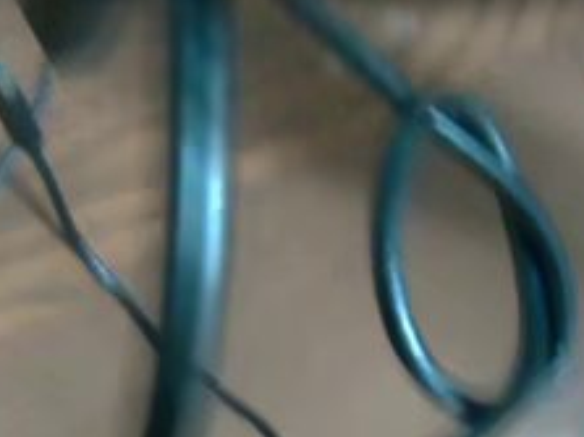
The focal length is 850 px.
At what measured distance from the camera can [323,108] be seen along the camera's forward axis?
17.94 inches

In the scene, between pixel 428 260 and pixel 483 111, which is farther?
pixel 483 111

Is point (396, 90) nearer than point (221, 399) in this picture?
No

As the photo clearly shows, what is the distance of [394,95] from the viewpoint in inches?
19.38

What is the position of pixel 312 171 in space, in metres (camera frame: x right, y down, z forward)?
(0.008, -0.022, 0.432)

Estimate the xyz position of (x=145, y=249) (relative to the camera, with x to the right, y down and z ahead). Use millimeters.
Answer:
(-62, 13, 356)

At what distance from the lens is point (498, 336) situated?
458 millimetres

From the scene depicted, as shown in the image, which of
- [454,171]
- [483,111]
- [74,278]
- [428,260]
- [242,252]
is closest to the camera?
[74,278]

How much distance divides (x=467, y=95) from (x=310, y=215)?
15.7 centimetres

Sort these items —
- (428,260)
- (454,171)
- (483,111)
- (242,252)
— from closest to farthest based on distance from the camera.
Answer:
(242,252) < (428,260) < (454,171) < (483,111)

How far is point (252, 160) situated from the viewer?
412mm

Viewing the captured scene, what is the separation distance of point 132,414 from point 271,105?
0.180m

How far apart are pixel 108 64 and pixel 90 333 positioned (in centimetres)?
13.2

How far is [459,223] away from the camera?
478 millimetres

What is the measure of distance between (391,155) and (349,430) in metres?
0.156

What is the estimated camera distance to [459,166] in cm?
49.8

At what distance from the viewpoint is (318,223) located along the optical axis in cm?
41.9

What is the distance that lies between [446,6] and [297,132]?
16.9 cm

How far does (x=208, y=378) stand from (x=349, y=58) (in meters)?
0.212

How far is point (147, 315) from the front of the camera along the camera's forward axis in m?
0.343

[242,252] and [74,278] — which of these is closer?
[74,278]

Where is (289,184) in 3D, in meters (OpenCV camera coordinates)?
(-0.003, -0.016, 0.419)

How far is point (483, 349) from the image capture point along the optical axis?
448 millimetres
